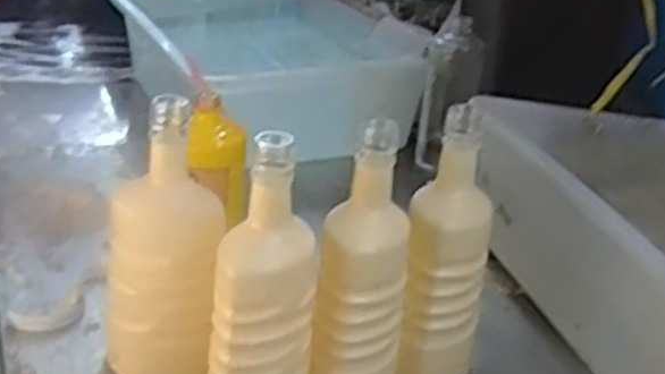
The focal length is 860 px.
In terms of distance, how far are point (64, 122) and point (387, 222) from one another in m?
0.763

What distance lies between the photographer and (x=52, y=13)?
1.707 meters

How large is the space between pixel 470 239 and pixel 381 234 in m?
0.084

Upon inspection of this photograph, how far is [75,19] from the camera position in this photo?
170.2cm

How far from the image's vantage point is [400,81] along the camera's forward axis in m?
1.168

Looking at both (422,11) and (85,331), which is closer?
(85,331)

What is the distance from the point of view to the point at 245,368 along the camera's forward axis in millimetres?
649

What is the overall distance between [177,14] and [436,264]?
0.881 m

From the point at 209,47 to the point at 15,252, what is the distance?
61.8 centimetres

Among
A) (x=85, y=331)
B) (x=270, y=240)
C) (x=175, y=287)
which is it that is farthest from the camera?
(x=85, y=331)

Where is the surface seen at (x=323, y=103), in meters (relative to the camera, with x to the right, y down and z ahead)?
(-0.011, -0.111, 1.138)

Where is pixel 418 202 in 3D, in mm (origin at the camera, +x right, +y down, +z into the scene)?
(73, 13, 736)

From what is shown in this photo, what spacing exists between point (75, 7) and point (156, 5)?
36.0 cm

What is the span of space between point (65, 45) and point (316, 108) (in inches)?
27.99

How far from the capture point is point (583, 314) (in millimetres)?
790

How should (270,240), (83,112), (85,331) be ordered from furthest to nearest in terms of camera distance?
(83,112)
(85,331)
(270,240)

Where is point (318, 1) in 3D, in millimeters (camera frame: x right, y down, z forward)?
(-25, -330, 1521)

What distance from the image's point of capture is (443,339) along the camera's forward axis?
75.4 centimetres

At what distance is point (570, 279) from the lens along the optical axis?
0.817 meters

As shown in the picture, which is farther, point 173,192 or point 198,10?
point 198,10

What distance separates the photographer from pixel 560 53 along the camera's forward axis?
3.545 ft

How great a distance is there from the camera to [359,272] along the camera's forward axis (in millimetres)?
670
